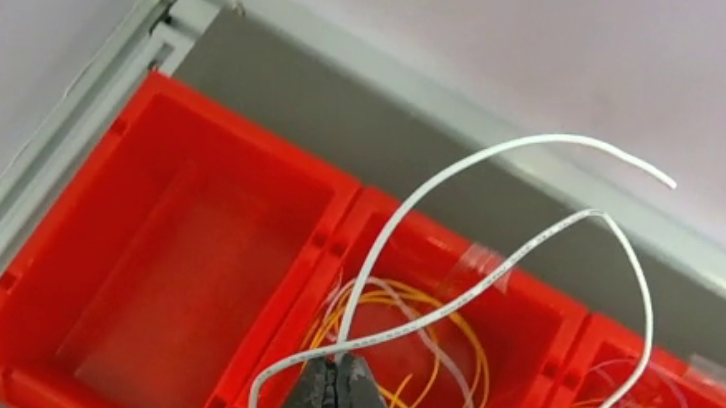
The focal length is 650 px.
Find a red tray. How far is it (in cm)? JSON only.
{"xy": [135, 309], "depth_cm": 37.0}
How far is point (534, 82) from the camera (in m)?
0.370
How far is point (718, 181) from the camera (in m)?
0.354
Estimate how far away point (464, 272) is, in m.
0.310
